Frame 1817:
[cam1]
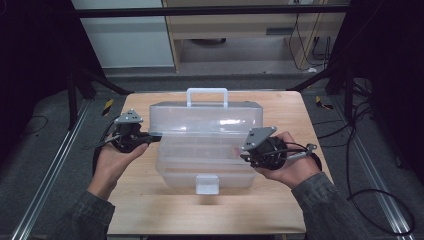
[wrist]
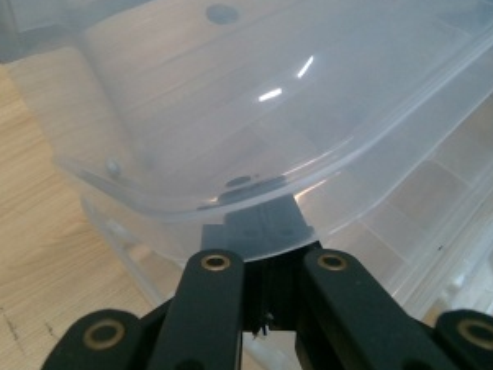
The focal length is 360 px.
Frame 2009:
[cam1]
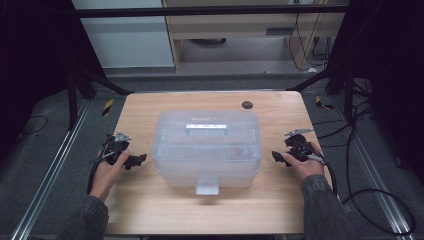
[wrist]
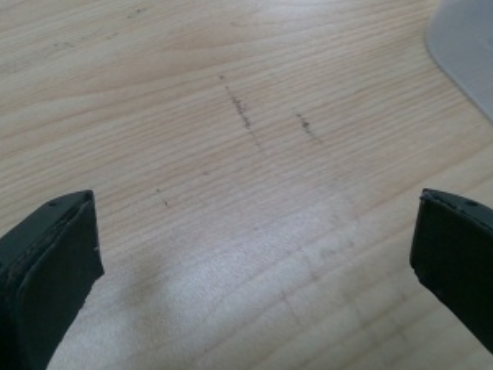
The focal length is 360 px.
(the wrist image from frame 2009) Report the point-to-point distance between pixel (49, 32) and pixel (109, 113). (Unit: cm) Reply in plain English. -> I'd say 5.9 cm.
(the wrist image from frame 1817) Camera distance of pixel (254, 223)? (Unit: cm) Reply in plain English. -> That's 9.3 cm.
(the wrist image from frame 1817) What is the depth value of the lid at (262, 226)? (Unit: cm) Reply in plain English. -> 9.2 cm from the camera.
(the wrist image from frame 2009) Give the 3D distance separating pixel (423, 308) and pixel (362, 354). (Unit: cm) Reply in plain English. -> That's roughly 2.5 cm.
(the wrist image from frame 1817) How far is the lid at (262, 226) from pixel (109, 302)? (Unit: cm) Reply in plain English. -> My estimate is 21.7 cm.
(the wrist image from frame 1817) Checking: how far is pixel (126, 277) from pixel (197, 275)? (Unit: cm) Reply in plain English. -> Around 22.9 cm.
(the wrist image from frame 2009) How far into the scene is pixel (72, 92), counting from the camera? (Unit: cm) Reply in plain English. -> The camera is 14.8 cm from pixel (72, 92).
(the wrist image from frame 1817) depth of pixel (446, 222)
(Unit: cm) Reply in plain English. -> I'd say 34.8 cm.
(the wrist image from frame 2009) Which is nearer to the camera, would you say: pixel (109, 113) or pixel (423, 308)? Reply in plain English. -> Closer: pixel (423, 308)
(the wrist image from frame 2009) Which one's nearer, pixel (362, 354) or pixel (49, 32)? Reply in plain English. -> Pixel (362, 354) is closer.
